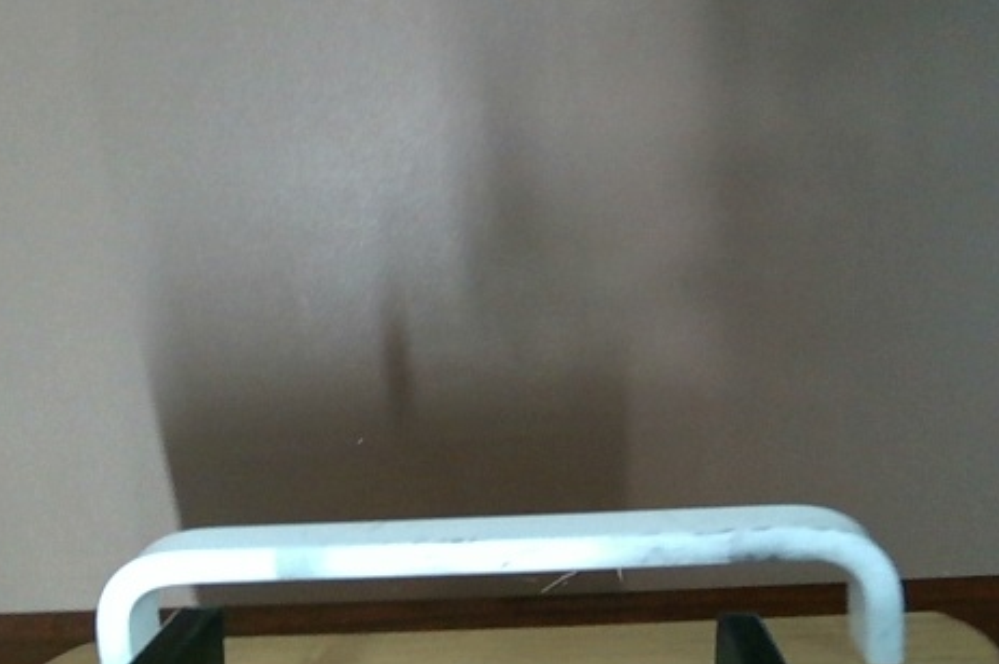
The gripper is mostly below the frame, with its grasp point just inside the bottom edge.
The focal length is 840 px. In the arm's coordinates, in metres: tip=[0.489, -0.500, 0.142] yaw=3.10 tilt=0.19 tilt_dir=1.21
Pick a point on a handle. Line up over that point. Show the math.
Handle: at (497, 550)
Spot straight below the gripper: (520, 378)
Error right in the picture ≈ 0.004 m
Error up in the picture ≈ 0.013 m, after correcting for the viewing angle (in raw pixels, the point is below the landing spot)
Picture right, in the arm's axes = (cos(yaw), sin(yaw)) = (cos(3.10), sin(3.10)) = (-0.999, 0.042)
Picture up, in the arm's axes = (-sin(yaw), cos(yaw)) = (-0.042, -0.999)
Move = error right × picture right + error up × picture up = 0.004 × (-0.999, 0.042) + 0.013 × (-0.042, -0.999) = (-0.005, -0.013) m
New position = tip + move = (0.489, -0.500) + (-0.005, -0.013) = (0.484, -0.513) m
Length of the move = √((-0.005)² + (-0.013)²) = 0.014 m
Already lined up (within 0.02 m)? 0.014 < 0.02, so yes
